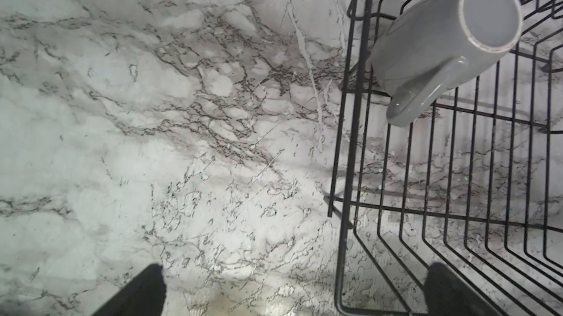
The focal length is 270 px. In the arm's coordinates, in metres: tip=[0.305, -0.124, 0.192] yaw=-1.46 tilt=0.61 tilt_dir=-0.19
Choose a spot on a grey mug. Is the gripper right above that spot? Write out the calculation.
Grey mug: at (443, 44)
Where the gripper would land: (252, 198)
Gap right in the image ≈ 0.125 m
Gap up in the image ≈ 0.114 m
Image right, in the arm's axes = (cos(yaw), sin(yaw)) = (cos(-1.46), sin(-1.46)) = (0.111, -0.994)
Image up, in the arm's axes = (-sin(yaw), cos(yaw)) = (0.994, 0.111)
Move = gap right · image right + gap up · image up = 0.125 · (0.111, -0.994) + 0.114 · (0.994, 0.111) = (0.127, -0.112) m
Goal = tip + move = (0.305, -0.124) + (0.127, -0.112) = (0.432, -0.236) m
Length of the move = √(0.127² + (-0.112)²) = 0.169 m
Lined up (within 0.02 m)? 0.169 ≥ 0.02, so no
